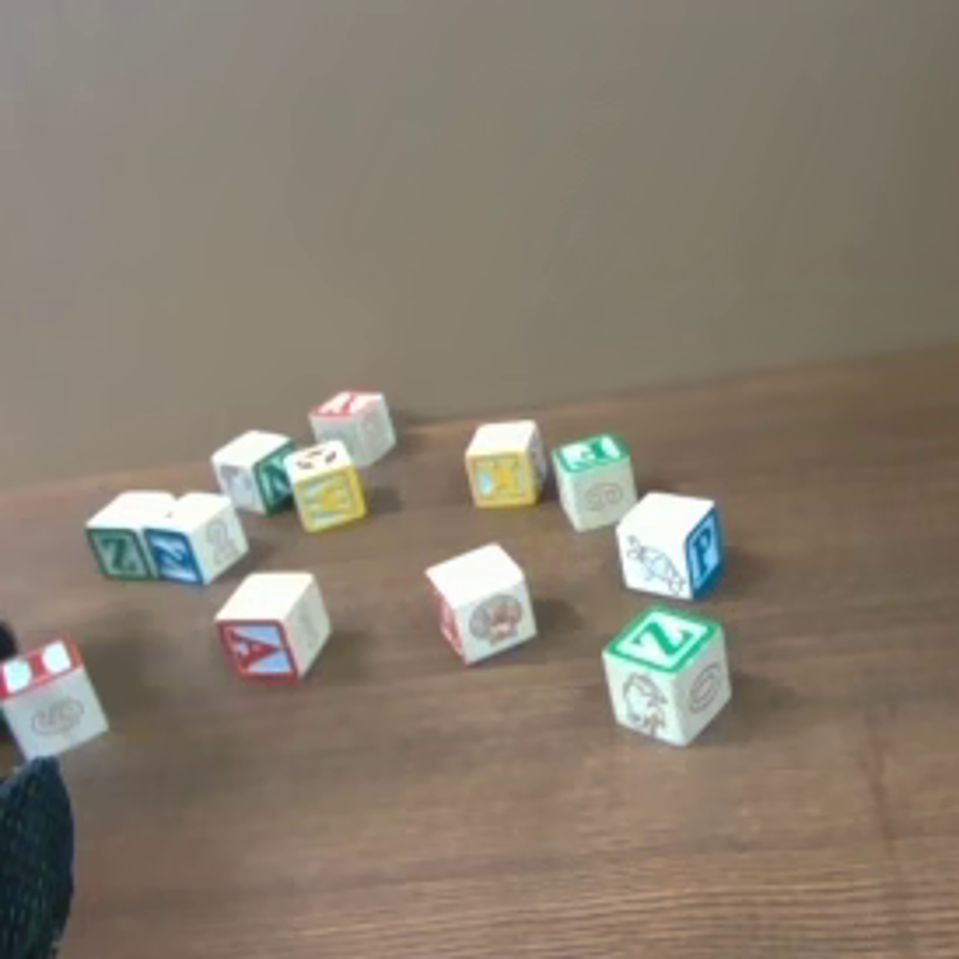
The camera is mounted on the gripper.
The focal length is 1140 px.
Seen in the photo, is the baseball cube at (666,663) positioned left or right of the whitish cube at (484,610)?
Right.
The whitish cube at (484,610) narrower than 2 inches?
Yes.
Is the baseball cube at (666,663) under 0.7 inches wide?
No.
